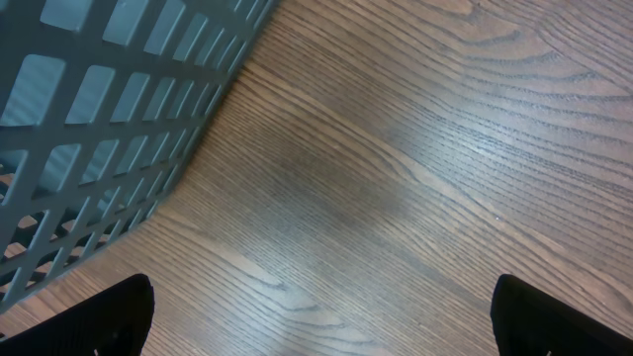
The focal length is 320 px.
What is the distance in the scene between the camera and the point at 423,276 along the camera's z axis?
0.931 feet

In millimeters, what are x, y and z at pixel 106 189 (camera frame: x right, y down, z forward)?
(-132, 6, 198)

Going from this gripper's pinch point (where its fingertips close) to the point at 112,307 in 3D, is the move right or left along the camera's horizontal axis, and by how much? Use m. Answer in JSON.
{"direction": "left", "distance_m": 0.049}

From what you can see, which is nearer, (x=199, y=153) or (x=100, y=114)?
(x=100, y=114)

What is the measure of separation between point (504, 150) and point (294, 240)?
194 millimetres

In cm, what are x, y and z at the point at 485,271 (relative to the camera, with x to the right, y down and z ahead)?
(14.3, 7.9, 27.4)

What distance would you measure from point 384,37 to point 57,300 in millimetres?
442

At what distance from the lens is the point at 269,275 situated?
0.309 metres

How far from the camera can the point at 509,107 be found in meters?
0.250

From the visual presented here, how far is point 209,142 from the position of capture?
0.297 m

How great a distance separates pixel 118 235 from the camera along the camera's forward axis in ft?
0.866

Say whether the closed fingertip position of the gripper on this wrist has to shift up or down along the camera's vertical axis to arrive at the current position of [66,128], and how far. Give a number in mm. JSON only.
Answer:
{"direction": "up", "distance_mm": 56}

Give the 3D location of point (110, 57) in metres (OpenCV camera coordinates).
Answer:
(-0.091, -0.053, 0.140)

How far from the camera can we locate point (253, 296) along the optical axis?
31.6 centimetres

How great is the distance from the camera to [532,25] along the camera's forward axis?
0.239 meters

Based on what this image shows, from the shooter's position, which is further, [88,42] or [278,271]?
[278,271]

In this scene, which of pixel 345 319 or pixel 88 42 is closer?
pixel 88 42

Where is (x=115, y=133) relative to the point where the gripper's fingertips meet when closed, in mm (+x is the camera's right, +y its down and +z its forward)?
(-111, -58, 80)

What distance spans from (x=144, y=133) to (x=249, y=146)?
0.327 feet

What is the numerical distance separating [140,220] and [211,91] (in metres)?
0.136

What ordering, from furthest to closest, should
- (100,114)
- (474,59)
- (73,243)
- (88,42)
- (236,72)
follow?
(236,72)
(474,59)
(73,243)
(100,114)
(88,42)

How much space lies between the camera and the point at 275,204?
296 millimetres

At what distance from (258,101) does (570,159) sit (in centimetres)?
25.8

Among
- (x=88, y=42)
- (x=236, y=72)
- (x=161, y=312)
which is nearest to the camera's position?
(x=88, y=42)

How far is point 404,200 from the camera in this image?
0.905 ft

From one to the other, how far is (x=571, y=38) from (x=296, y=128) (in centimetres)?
22.0

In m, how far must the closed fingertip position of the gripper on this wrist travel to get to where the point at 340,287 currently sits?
0.215
